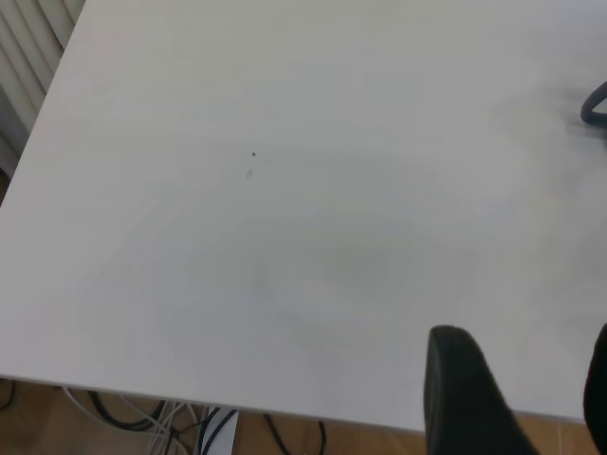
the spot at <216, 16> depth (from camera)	63 cm.
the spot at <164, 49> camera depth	61 cm.
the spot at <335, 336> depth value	47 cm.
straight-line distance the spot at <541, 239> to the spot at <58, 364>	42 cm.
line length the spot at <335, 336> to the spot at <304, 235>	10 cm.
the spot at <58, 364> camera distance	47 cm.
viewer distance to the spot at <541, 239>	51 cm.
